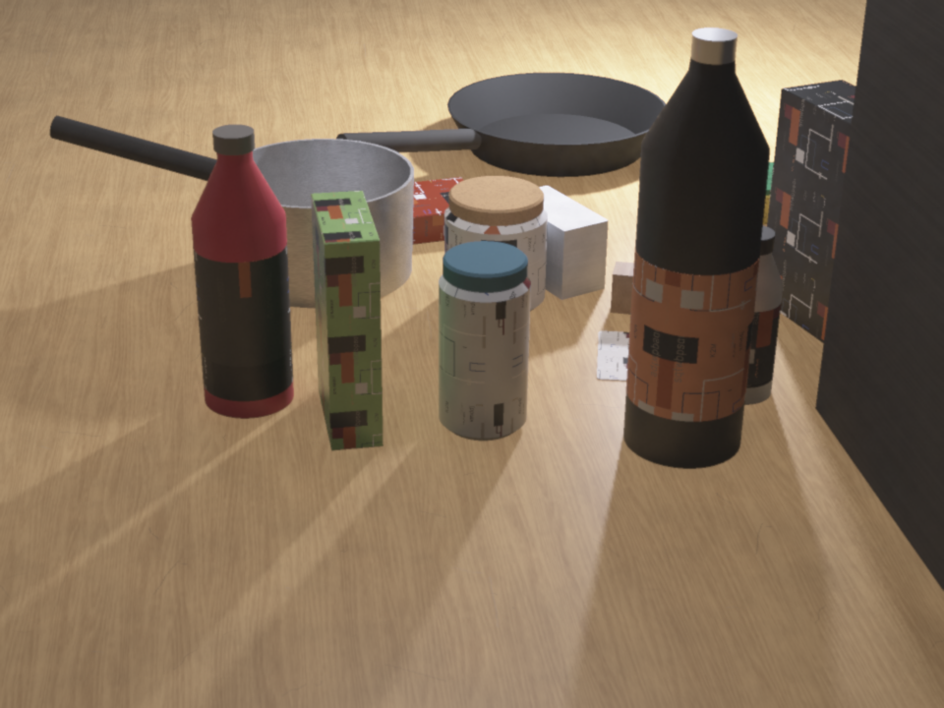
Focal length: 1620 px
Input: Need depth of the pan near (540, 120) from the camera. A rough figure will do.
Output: 184 centimetres.
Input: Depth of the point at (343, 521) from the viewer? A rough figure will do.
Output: 111 centimetres.
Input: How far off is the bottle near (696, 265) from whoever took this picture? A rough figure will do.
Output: 110 centimetres.
